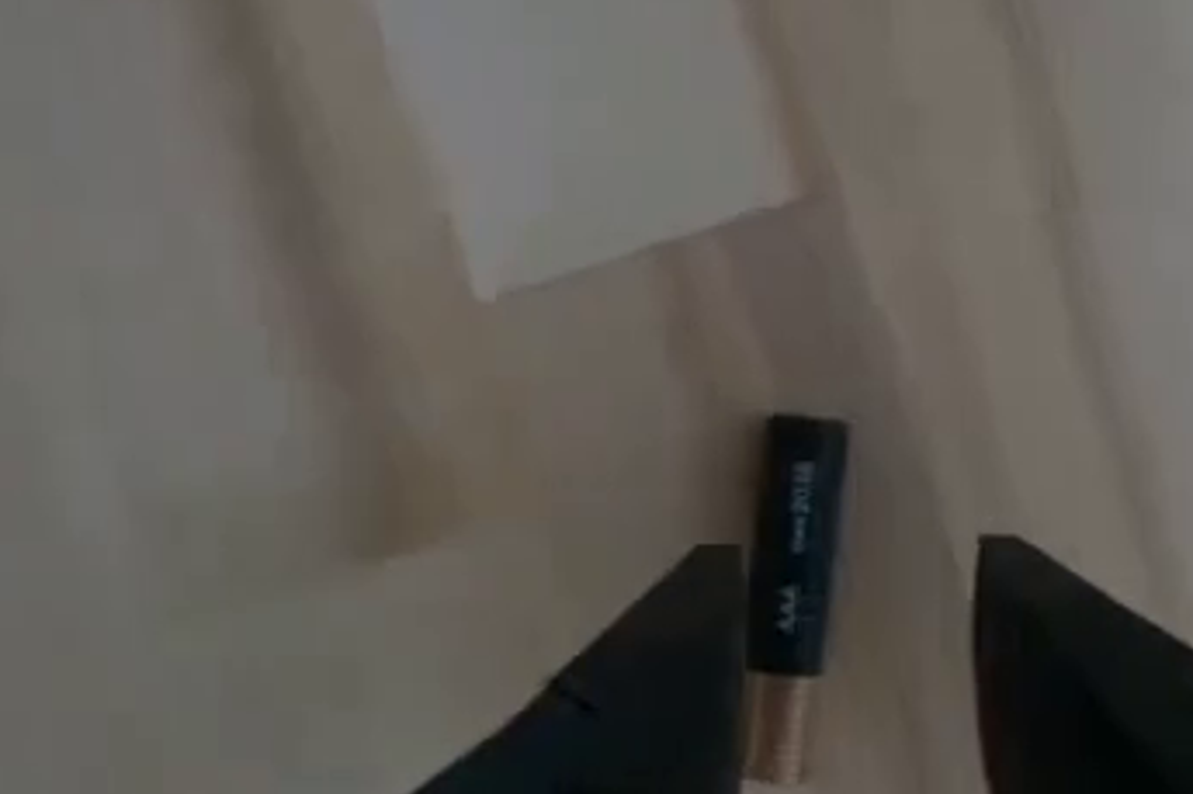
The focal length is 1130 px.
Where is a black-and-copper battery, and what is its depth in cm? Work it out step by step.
Location: (806, 442)
Endpoints: (770, 782), (809, 416)
Size in pixels = sqrt((809 - 770)**2 + (782 - 416)**2) = 368 px
Actual size ~ 4.4 cm
Distance from the camera = focal length * actual size / size in pixels = 1130 * 4.4 / 368 = 13.5 cm
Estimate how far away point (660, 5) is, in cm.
13.5
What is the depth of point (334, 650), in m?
0.131
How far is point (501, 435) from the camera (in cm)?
13.3
